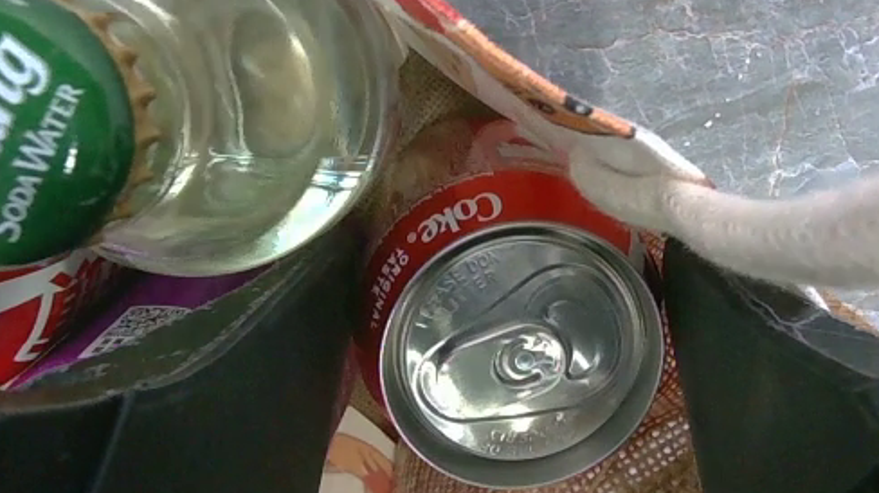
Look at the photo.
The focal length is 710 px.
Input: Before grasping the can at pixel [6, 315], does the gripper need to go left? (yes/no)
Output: Yes.
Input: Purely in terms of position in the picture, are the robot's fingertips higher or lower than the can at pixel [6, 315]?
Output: Higher.
